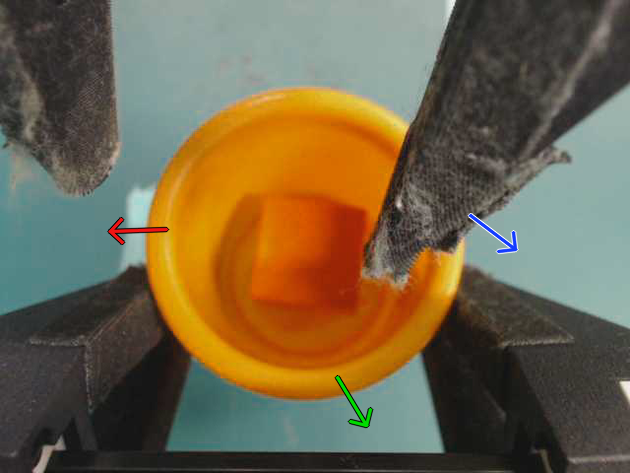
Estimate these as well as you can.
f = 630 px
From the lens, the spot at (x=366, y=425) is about 19cm away.
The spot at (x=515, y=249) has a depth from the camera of 19cm.
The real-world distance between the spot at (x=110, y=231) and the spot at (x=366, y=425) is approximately 10cm.
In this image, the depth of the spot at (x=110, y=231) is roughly 19cm.
